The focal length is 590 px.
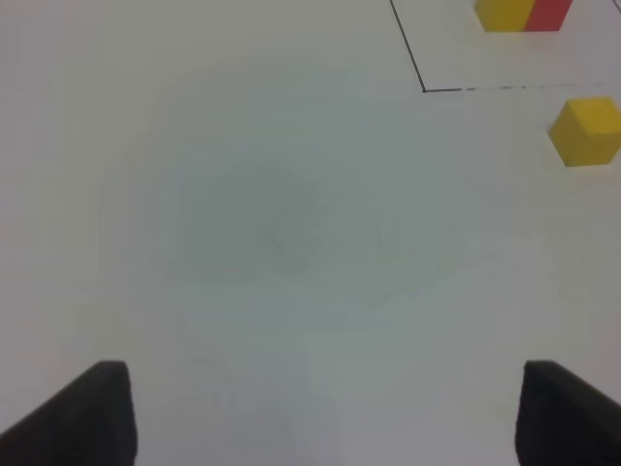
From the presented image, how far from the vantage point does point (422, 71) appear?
1.809 ft

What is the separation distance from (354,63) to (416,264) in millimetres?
223

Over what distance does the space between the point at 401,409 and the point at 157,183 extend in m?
0.251

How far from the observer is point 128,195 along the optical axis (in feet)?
1.507

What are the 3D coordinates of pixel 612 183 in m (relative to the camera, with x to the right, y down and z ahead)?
(0.244, -0.038, 0.479)

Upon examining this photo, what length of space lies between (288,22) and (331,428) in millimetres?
397

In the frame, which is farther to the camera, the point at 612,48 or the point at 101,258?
the point at 612,48

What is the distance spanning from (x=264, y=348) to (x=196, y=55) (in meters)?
0.302

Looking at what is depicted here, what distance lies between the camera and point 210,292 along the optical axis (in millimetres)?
412

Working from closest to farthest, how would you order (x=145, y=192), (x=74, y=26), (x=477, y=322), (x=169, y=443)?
(x=169, y=443) → (x=477, y=322) → (x=145, y=192) → (x=74, y=26)

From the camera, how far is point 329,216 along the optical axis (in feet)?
1.486

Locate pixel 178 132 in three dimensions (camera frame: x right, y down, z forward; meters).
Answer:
(-0.111, -0.082, 0.499)

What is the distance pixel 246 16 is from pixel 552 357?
1.378ft

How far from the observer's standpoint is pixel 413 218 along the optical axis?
45.3cm

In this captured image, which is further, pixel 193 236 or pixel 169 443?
pixel 193 236

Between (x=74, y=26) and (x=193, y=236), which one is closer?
(x=193, y=236)

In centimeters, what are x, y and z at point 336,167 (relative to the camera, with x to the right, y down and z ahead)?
(2.2, -5.1, 48.1)

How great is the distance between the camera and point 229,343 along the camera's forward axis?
1.282ft

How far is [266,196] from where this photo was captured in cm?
46.3

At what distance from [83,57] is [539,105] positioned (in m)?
0.415

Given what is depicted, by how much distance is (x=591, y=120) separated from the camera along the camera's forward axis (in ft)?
1.532

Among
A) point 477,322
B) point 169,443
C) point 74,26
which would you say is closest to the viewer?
point 169,443

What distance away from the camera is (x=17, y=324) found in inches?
15.54
